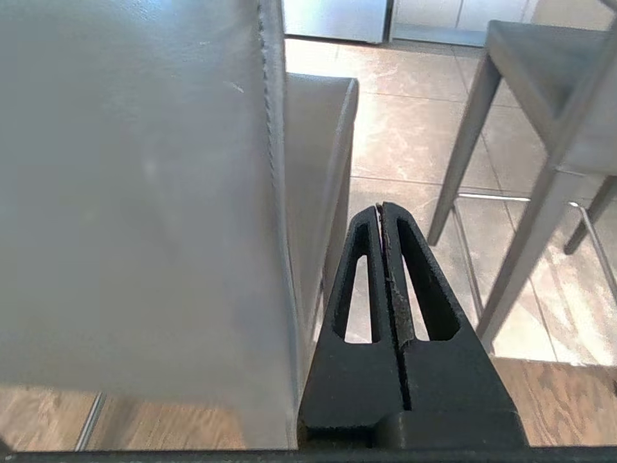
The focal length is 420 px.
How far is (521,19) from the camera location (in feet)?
6.630

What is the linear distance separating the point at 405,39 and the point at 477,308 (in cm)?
172.0

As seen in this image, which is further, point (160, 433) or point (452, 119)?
point (452, 119)

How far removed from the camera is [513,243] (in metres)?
0.592

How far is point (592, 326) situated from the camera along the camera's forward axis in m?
0.937

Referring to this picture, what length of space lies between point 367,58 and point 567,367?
5.483ft

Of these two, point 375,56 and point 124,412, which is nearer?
point 124,412

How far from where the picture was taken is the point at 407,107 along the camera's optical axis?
1.697m

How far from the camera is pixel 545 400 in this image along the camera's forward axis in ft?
2.674

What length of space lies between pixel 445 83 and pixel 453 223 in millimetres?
954

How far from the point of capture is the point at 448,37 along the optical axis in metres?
2.146

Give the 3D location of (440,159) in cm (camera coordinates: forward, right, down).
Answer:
(144.0, 47.5, -25.7)

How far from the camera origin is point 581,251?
111.8 centimetres

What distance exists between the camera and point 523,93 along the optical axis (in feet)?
1.927

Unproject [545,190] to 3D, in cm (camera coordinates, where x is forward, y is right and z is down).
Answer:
(50.8, 30.8, -5.4)

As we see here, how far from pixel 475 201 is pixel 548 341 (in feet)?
1.651

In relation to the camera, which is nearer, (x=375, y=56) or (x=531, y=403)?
(x=531, y=403)

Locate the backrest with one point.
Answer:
(103, 193)
